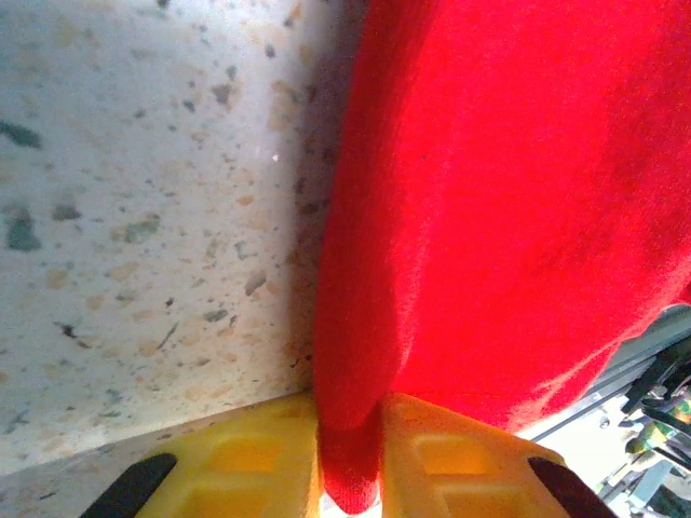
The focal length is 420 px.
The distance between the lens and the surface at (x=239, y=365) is seventy-two millimetres.
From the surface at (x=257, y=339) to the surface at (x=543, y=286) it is seventy-one millimetres.
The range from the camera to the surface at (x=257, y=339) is seventy-one millimetres.
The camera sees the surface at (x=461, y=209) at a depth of seventy-eight millimetres.
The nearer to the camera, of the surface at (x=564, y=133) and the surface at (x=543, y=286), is the surface at (x=564, y=133).
